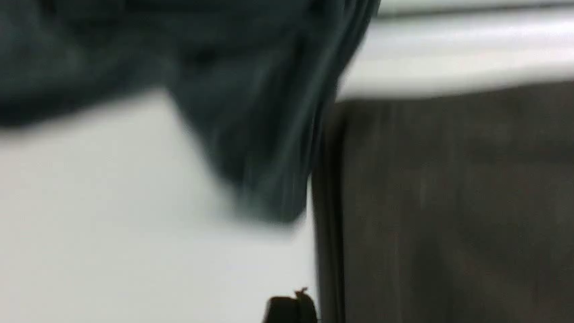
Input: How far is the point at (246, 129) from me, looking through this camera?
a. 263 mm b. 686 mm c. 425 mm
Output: a. 263 mm
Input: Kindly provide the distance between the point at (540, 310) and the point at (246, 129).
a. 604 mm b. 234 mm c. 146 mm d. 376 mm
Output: c. 146 mm
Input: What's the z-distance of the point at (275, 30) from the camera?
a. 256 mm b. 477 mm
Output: a. 256 mm
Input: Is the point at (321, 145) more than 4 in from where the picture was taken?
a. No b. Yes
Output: b. Yes
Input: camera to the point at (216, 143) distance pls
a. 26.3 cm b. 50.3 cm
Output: a. 26.3 cm
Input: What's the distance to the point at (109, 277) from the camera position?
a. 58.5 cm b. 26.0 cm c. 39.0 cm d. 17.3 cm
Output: b. 26.0 cm
